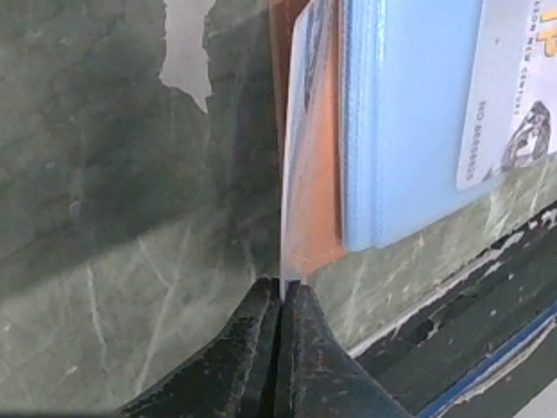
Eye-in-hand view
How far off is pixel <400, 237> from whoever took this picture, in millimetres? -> 202 mm
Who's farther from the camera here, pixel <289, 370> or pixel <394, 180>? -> pixel <394, 180>
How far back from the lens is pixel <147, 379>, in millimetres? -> 182 mm
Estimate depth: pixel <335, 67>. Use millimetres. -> 166 mm
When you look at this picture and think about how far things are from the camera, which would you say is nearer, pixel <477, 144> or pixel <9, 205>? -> pixel <9, 205>
